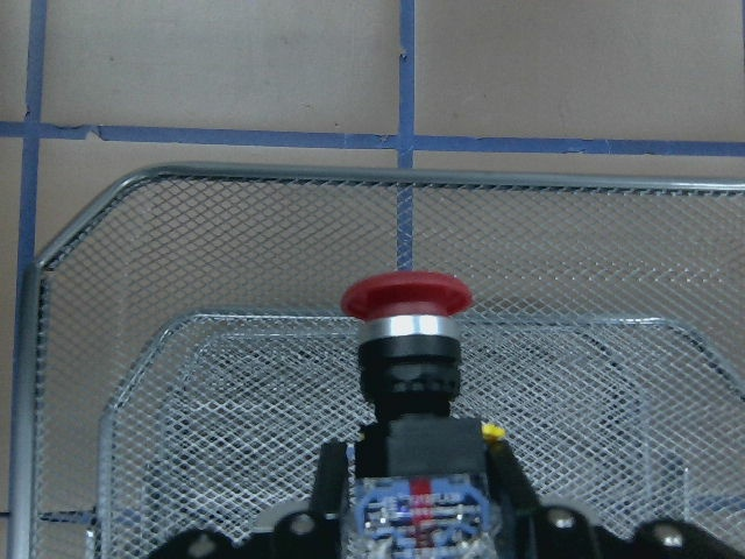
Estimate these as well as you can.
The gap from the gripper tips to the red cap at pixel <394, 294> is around 5.5 cm.
